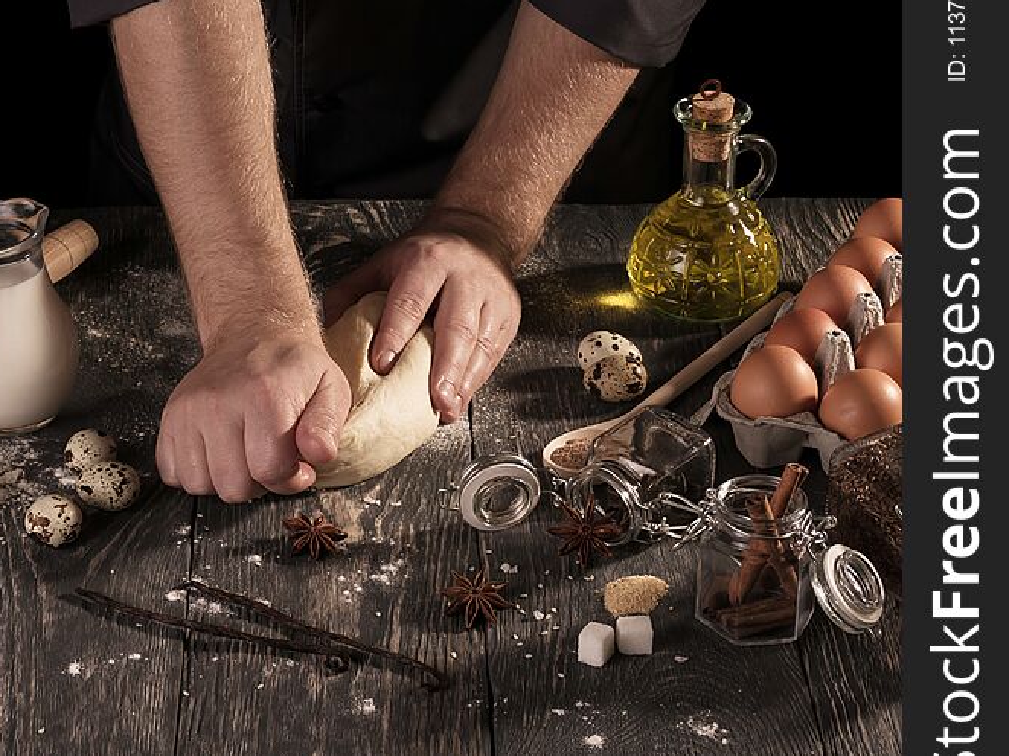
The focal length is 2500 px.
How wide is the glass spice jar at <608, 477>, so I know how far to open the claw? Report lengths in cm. 6
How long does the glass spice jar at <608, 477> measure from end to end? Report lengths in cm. 15
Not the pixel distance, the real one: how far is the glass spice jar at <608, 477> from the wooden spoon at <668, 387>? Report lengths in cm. 12
